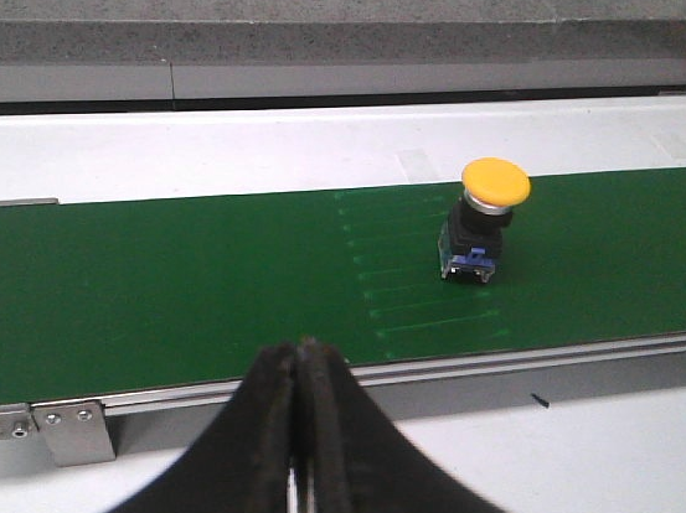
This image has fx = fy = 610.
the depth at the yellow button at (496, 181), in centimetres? 35.0 centimetres
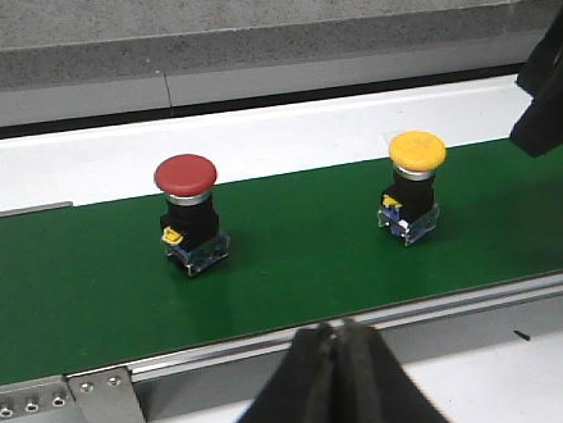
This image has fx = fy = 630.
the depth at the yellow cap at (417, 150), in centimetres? 40.5 centimetres
